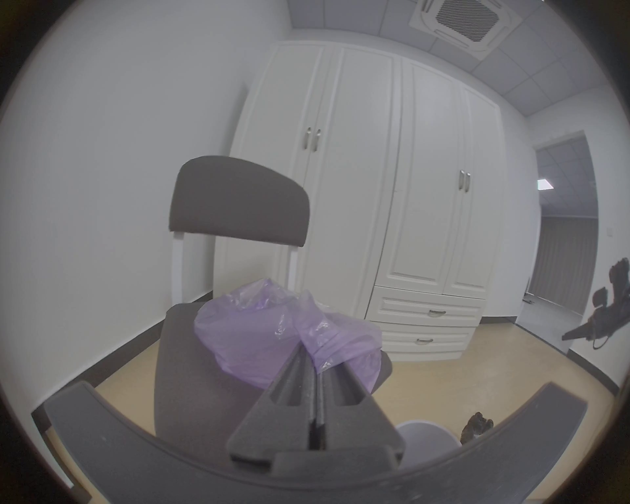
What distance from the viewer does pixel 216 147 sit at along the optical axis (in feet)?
2.699

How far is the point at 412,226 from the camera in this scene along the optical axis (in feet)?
2.337

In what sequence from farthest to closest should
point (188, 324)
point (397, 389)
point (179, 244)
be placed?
point (397, 389) → point (179, 244) → point (188, 324)

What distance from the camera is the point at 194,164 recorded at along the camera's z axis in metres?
0.311

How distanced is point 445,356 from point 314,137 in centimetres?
144.3

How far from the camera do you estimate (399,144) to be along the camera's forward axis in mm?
657

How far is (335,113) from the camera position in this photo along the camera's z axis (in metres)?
0.651

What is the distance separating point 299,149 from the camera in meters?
0.689

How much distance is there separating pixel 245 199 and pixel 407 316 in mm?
875

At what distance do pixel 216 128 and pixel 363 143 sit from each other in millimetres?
811

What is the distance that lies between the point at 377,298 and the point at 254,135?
38.32 inches

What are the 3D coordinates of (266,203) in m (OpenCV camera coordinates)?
(-0.128, -0.132, 0.441)

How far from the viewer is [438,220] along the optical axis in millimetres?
701

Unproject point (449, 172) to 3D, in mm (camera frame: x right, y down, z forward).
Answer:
(672, -400, 658)

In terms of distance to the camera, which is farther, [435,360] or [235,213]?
[435,360]

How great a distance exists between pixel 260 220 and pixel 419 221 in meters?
0.689

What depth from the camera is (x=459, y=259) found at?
0.720m

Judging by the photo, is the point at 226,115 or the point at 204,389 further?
the point at 226,115

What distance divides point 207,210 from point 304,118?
2.132ft

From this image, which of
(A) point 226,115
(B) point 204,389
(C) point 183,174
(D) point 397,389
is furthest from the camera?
(A) point 226,115

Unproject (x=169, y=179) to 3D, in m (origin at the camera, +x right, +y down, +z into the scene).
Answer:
(-0.660, -0.331, 0.587)

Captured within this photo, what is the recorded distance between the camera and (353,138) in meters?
0.667

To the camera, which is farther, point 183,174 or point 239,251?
point 239,251
